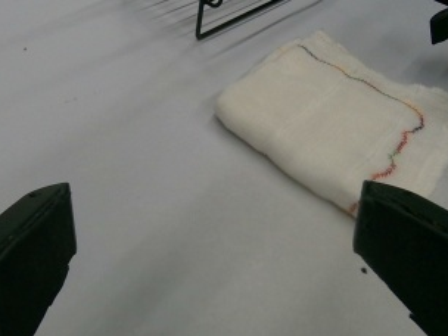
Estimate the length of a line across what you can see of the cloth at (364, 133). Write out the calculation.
Real size ≈ 13.7 cm
Endpoints: (258, 67), (438, 179)
Size in the image = sqrt((438 - 258)^2 + (179 - 67)^2) = 212 px
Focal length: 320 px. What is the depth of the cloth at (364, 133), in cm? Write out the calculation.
Depth = focal length * real size / size in the image = 320 * 13.7 / 212 = 20.7 cm
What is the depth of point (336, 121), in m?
0.212
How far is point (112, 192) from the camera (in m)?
0.185
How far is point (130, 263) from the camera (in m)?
0.162
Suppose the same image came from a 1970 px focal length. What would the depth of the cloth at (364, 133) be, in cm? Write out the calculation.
Depth = focal length * real size / size in the image = 1970 * 13.7 / 212 = 127.3 cm
